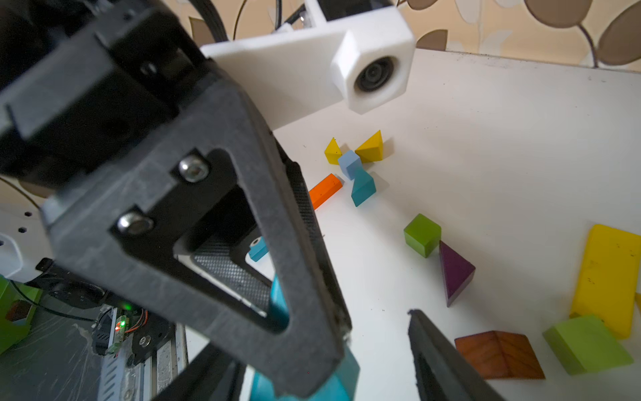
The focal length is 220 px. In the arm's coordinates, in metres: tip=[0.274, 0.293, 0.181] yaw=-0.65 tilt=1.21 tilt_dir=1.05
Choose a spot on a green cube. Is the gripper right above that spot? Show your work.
Green cube: pixel (421, 231)
Where the gripper would land: (327, 324)
Gap right in the image: about 0.063 m
Gap up in the image: about 0.117 m
Image right, in the arm's axes = (cos(yaw), sin(yaw)) = (cos(-0.65), sin(-0.65)) = (0.796, -0.605)
Image up, in the arm's axes = (-sin(yaw), cos(yaw)) = (0.605, 0.796)
Move = gap right * image right + gap up * image up = 0.063 * (0.796, -0.605) + 0.117 * (0.605, 0.796) = (0.121, 0.055) m
New position = tip + move = (0.274, 0.293) + (0.121, 0.055) = (0.395, 0.348) m
Distance to move = sqrt(0.121^2 + 0.055^2) = 0.133 m
Lined up (within 0.02 m)? 0.133 >= 0.02, so no
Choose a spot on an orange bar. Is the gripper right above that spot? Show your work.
Orange bar: pixel (330, 184)
Where the gripper would land: (327, 324)
Gap right in the image: about -0.051 m
Gap up in the image: about 0.242 m
Image right, in the arm's axes = (cos(yaw), sin(yaw)) = (cos(-0.65), sin(-0.65)) = (0.796, -0.605)
Image up, in the arm's axes = (-sin(yaw), cos(yaw)) = (0.605, 0.796)
Move = gap right * image right + gap up * image up = -0.051 * (0.796, -0.605) + 0.242 * (0.605, 0.796) = (0.106, 0.223) m
New position = tip + move = (0.274, 0.293) + (0.106, 0.223) = (0.380, 0.516) m
Distance to move = sqrt(0.106^2 + 0.223^2) = 0.247 m
Lined up (within 0.02 m)? 0.247 >= 0.02, so no
